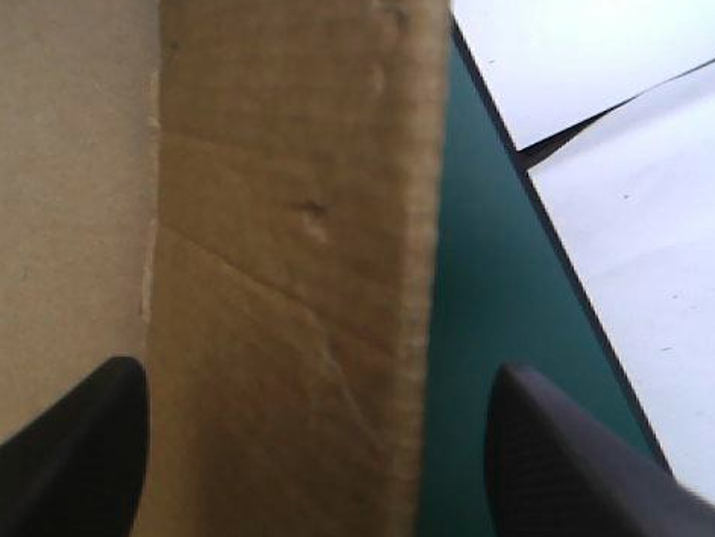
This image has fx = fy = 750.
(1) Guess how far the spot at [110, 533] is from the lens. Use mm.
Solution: 105 millimetres, roughly.
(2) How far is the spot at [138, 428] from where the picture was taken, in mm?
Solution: 115 millimetres.
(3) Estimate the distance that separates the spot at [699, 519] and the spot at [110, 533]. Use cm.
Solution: Roughly 7.3 centimetres.
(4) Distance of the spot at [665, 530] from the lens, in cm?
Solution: 7.9 centimetres, roughly.
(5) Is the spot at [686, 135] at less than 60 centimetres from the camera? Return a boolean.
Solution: True
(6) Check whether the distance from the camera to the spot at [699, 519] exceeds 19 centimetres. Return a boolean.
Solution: False
